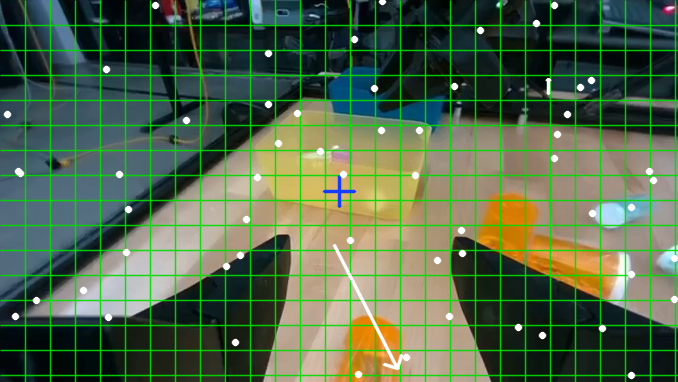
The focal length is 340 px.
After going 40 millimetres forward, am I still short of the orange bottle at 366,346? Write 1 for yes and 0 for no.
1

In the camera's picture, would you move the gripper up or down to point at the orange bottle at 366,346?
down

